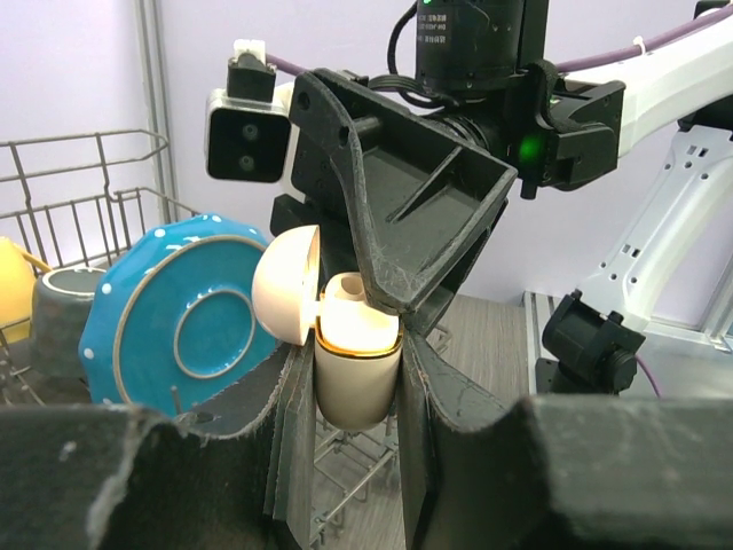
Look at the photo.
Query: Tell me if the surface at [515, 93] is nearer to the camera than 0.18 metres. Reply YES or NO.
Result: NO
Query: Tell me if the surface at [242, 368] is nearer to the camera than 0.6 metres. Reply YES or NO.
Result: YES
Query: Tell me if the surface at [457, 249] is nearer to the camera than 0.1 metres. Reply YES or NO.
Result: NO
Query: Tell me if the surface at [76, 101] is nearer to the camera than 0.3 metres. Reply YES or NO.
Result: NO
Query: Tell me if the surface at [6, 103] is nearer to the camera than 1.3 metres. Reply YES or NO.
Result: YES
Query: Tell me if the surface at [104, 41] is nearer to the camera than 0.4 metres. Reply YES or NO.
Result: NO
